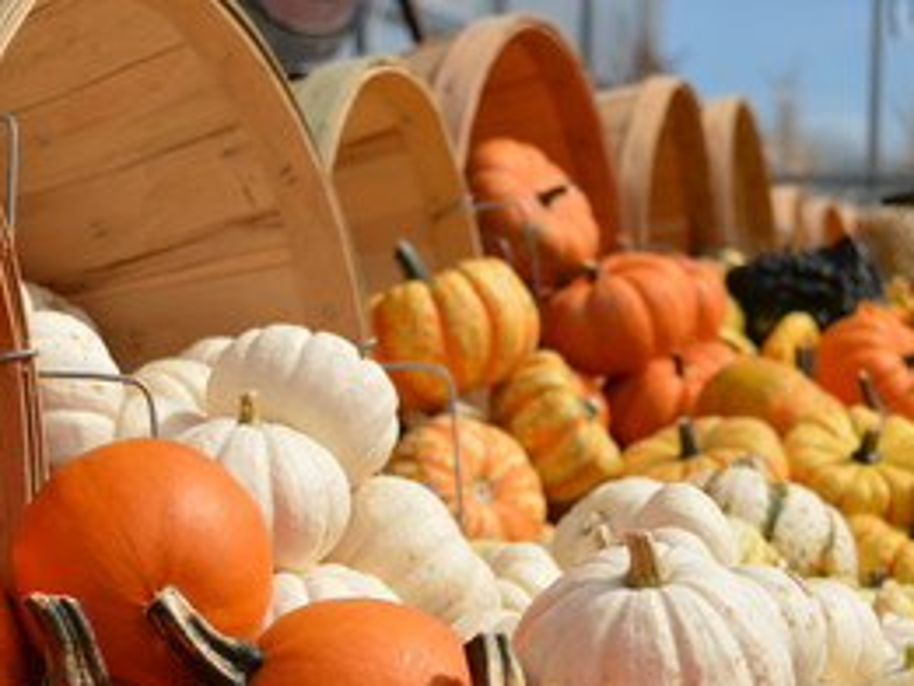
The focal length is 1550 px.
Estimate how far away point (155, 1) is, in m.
0.97
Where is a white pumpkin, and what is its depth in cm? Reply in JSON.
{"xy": [663, 649], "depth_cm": 71.6}
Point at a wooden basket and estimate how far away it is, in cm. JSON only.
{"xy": [523, 99], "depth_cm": 198.1}
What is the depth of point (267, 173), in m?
1.09
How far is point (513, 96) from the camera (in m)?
1.98
